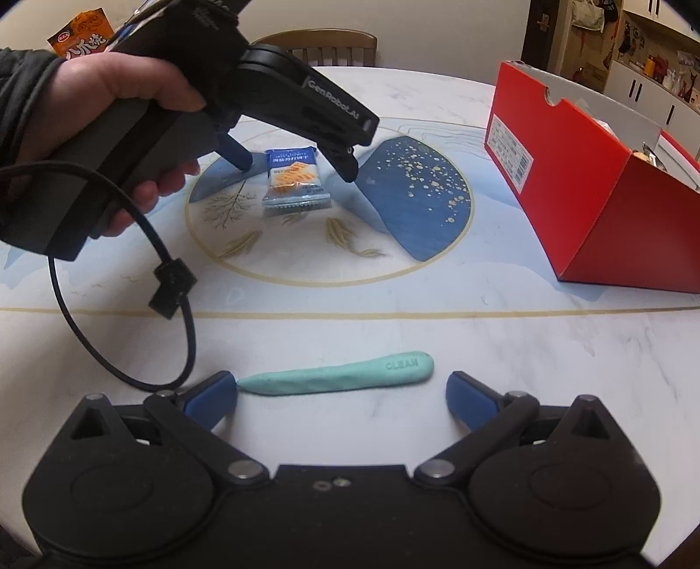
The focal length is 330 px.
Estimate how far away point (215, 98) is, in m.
0.136
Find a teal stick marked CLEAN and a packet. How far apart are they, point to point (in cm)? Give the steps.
Teal stick marked CLEAN: pixel (411, 366), depth ≈ 15.2 cm
Packet: pixel (295, 188), depth ≈ 23.3 cm
Offset across the image ≈ 13.4 cm
Depth offset = 23.3 - 15.2 = 8.1 cm
Straight-line distance = sqrt(offset across the image^2 + depth offset^2) = sqrt(13.4^2 + 8.1^2) = 15.7 cm
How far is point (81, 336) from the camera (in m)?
0.161
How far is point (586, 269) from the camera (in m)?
0.185
